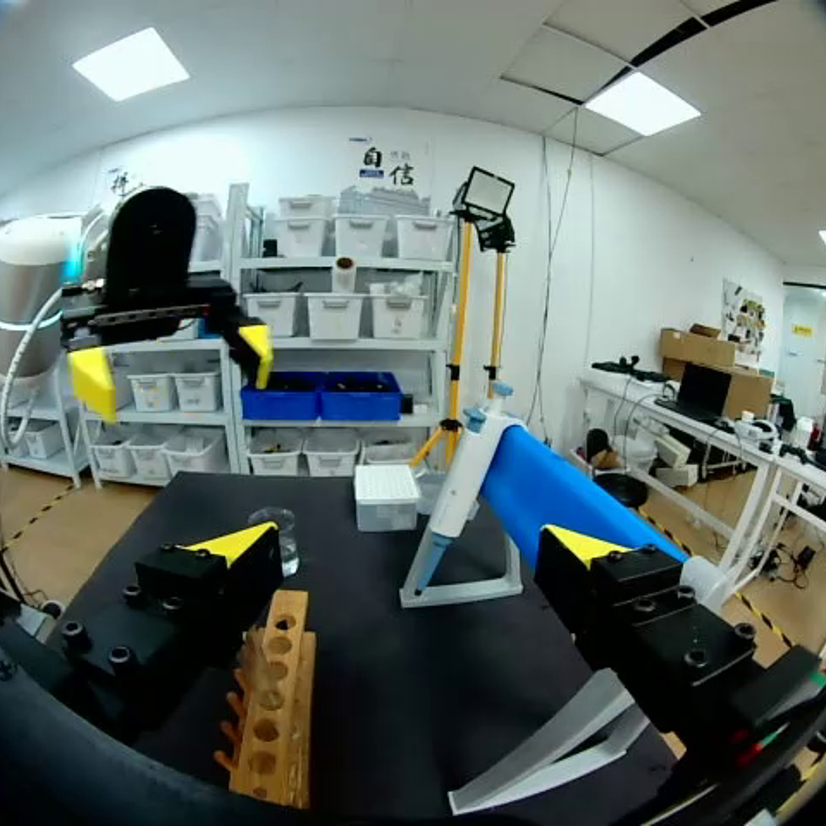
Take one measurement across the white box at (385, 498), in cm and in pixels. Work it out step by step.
Actual span ≈ 10.6 cm
Edge pixels: (355, 498), (420, 498)
Span in the image = 420 - 355 = 65 px
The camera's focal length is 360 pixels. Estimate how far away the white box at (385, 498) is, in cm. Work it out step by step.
Distance from the camera = focal length * actual span / span in the image = 360 * 10.6 / 65 = 58.7 cm
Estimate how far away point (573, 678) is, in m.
0.28
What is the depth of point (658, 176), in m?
2.24
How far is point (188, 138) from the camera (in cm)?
173.2
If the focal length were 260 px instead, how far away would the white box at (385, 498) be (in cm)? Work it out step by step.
Distance from the camera = focal length * actual span / span in the image = 260 * 10.6 / 65 = 42.4 cm
